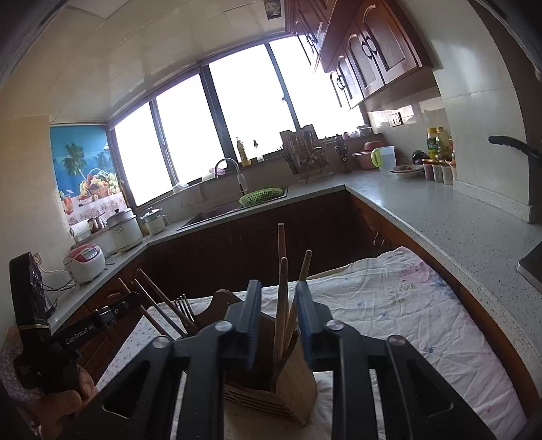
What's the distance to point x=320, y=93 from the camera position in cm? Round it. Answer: 146 cm
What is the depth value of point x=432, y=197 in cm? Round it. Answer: 53 cm
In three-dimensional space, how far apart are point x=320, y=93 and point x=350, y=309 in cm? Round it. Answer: 175 cm
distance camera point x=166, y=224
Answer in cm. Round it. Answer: 161 cm
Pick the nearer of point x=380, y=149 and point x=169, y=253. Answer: point x=380, y=149
